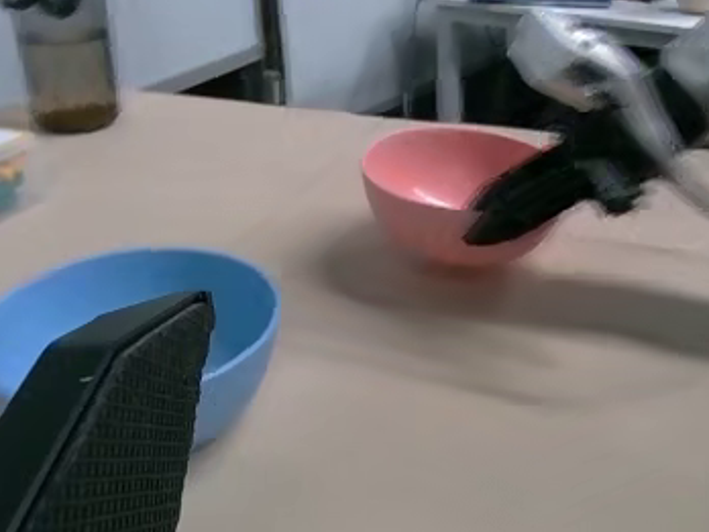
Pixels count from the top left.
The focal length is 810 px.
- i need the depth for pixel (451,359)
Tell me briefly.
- The estimated depth of pixel (451,359) from the camera is 42.9 centimetres.
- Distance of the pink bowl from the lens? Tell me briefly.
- The pink bowl has a depth from the camera of 57.7 centimetres.
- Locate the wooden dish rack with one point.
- I can't answer that: there isn't a wooden dish rack in the photo.
